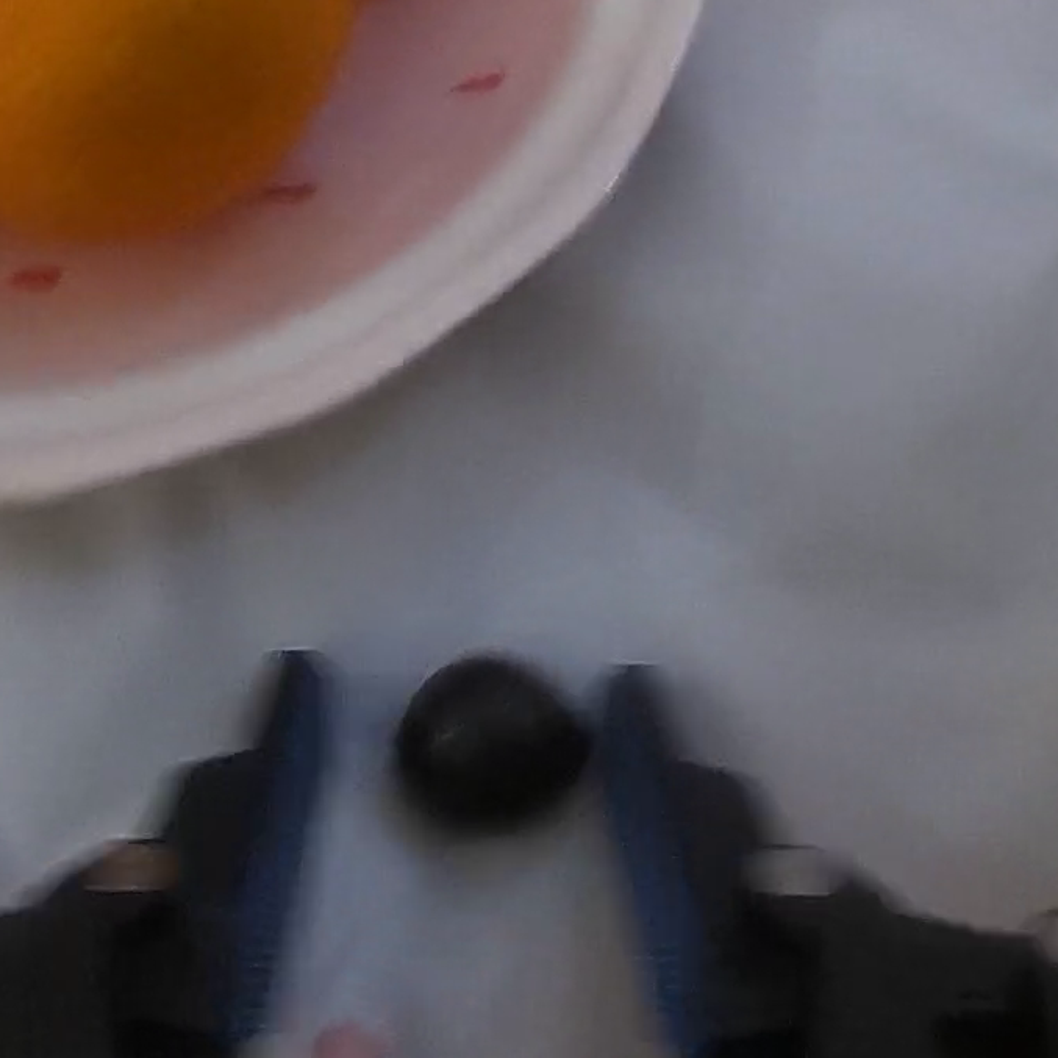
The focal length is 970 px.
The physical width of the small dark round fruit comes out to 0.024 meters.
Depth comparison of the tablecloth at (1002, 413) and the small dark round fruit: the farther is the tablecloth.
The camera is separated from the white plate by 0.121 meters.
